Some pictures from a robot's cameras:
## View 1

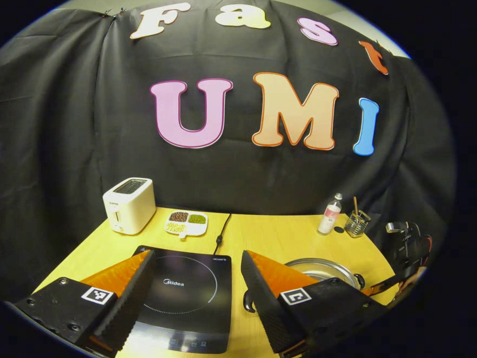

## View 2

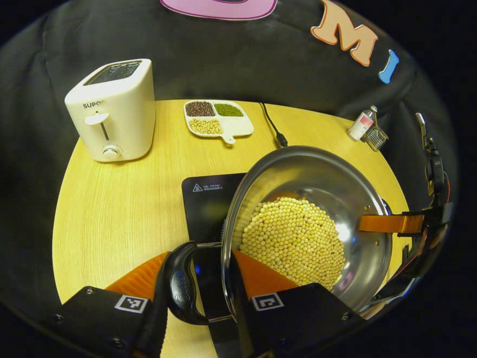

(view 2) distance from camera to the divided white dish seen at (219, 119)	36.8cm
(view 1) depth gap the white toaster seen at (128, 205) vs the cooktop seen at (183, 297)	16.0cm
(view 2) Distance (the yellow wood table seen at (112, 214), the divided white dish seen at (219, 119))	30.7cm
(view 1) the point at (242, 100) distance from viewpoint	54.9cm
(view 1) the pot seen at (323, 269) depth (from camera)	37.1cm
